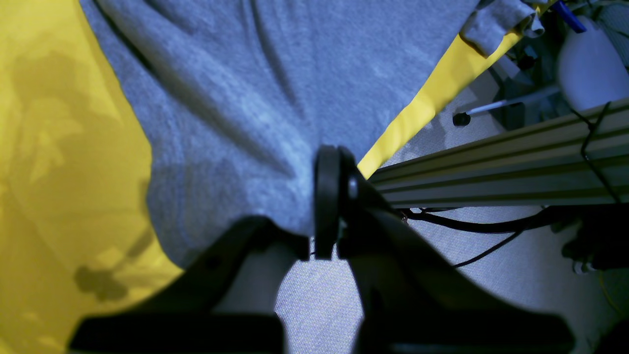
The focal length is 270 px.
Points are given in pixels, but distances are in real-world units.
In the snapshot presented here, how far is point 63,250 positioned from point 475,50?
0.451 meters

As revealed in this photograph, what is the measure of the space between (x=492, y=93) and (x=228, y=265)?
1938 mm

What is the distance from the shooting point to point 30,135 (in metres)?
0.173

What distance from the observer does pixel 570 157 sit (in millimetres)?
219

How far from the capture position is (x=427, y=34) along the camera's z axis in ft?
0.955

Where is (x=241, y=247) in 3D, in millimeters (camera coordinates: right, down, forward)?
(-22, 18, 73)

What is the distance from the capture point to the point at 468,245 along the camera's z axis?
120.0 cm

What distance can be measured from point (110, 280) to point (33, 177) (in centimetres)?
8.4

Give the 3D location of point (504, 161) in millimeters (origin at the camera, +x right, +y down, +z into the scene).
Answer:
(184, -19, 264)

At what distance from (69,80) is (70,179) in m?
0.068

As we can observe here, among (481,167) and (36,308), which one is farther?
(481,167)

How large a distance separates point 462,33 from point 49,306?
0.465 metres

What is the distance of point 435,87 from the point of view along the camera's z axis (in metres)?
0.301

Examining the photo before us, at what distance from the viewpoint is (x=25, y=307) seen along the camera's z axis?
0.166m

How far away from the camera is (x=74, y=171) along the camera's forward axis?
179mm

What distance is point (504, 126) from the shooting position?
161.1cm

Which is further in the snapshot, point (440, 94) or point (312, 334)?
point (312, 334)

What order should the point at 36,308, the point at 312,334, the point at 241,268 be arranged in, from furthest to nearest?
1. the point at 312,334
2. the point at 36,308
3. the point at 241,268

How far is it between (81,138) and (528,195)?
14.99 inches

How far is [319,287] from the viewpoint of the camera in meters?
0.986

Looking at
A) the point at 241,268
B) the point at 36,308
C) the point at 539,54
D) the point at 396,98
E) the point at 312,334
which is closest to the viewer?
the point at 241,268

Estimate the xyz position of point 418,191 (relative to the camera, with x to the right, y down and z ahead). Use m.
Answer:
(0.135, 0.015, 0.365)

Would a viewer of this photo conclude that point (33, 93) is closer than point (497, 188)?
Yes
